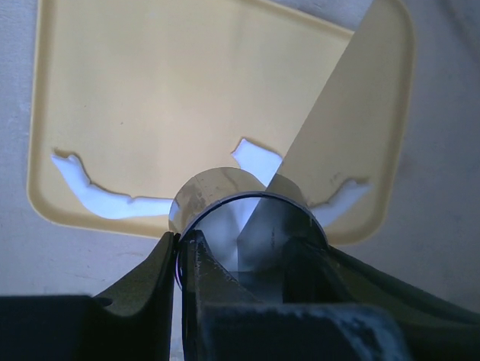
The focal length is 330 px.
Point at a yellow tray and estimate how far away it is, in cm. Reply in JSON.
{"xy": [174, 74], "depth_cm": 25.4}
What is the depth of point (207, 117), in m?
0.275
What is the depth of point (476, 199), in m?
0.370
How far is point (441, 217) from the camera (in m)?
0.376
